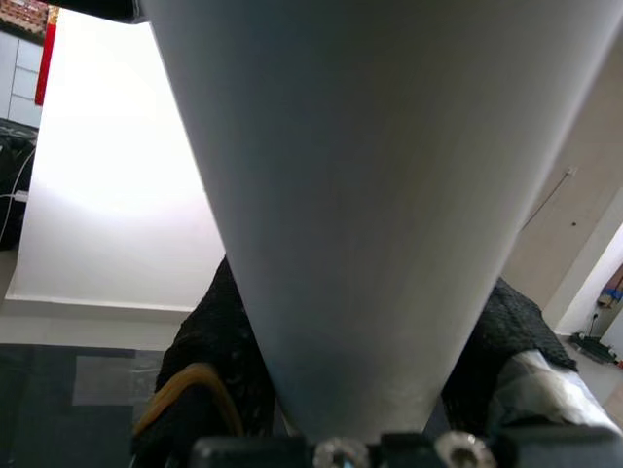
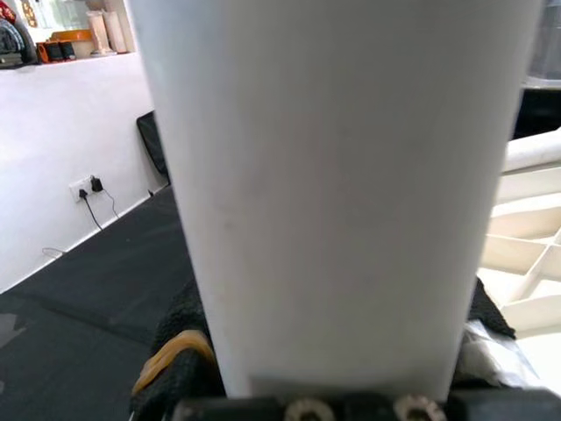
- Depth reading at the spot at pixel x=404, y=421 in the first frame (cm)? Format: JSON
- {"result_cm": 7.1}
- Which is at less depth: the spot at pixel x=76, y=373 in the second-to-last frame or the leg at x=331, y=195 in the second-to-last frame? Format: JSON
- {"result": "leg at x=331, y=195 in the second-to-last frame"}
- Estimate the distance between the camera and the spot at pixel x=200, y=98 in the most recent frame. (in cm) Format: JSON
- {"result_cm": 4.7}
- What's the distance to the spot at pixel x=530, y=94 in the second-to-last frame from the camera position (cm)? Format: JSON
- {"result_cm": 4.1}
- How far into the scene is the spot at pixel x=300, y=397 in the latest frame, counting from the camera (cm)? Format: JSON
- {"result_cm": 6.6}
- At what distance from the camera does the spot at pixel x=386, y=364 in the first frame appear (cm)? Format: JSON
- {"result_cm": 6.2}
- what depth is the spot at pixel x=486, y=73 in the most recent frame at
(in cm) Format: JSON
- {"result_cm": 4.4}
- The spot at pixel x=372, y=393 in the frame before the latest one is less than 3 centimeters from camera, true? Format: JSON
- {"result": false}
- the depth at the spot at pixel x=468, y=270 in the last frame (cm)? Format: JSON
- {"result_cm": 6.1}
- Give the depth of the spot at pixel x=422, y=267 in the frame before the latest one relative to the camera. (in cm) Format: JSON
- {"result_cm": 5.3}
